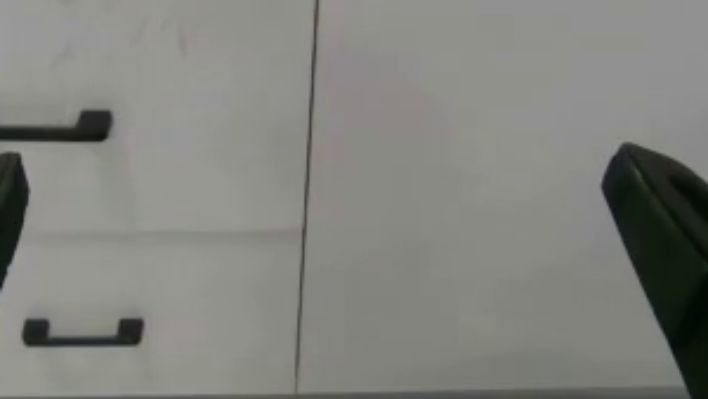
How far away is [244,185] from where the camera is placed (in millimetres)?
565

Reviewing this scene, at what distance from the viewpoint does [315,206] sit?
23.10 inches

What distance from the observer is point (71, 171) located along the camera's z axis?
1.762 ft

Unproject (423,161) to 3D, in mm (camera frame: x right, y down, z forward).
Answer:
(49, -28, 571)

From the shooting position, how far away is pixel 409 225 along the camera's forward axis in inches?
24.05

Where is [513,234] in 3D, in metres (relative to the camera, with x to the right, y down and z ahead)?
(0.124, 0.028, 0.630)

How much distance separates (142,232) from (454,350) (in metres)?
0.31

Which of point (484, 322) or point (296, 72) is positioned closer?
point (296, 72)

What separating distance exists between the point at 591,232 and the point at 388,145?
19.4 centimetres

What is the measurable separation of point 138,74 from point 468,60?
0.22 m

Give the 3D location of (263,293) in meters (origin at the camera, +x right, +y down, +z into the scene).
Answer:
(-0.078, 0.079, 0.641)

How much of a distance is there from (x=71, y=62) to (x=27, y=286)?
0.709 feet

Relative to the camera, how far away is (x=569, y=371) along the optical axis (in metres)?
0.76

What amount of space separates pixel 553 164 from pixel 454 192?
0.243ft

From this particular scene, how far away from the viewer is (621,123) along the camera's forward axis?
0.57 meters

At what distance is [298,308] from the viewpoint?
0.66 m

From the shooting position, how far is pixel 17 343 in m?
0.64

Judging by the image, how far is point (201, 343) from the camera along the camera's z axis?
0.67 metres

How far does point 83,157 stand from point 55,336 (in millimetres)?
200

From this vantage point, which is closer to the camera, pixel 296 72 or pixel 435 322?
pixel 296 72
